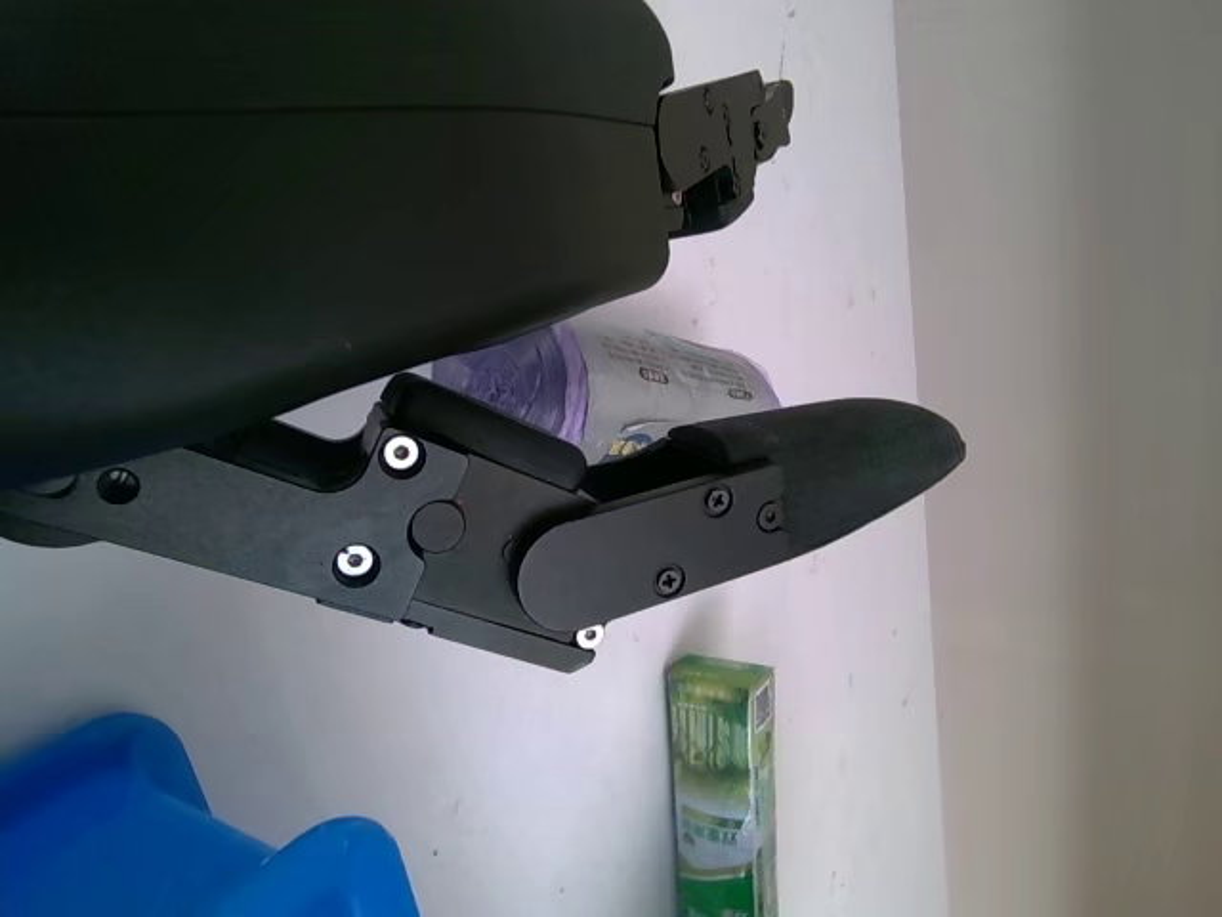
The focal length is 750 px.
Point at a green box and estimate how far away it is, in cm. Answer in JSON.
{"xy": [722, 784], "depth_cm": 26.0}
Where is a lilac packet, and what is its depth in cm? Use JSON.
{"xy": [650, 373], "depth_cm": 19.0}
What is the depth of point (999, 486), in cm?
47.0
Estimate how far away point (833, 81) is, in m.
0.37
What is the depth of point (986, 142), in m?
0.42
